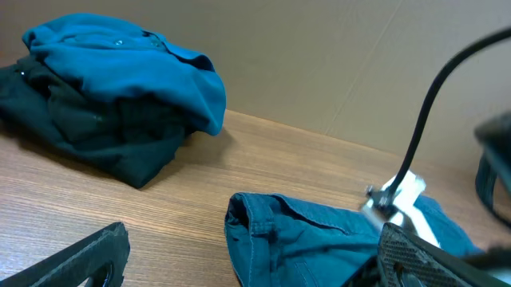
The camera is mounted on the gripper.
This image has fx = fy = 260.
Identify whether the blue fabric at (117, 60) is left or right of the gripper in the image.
left
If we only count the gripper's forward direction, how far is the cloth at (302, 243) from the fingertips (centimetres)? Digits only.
14.3
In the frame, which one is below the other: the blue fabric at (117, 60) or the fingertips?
the fingertips
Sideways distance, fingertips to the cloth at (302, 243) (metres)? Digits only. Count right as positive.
+0.053
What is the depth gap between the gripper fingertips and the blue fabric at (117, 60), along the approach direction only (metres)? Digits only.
0.260
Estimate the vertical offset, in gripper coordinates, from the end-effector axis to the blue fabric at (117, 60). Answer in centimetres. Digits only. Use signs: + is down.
-2.4
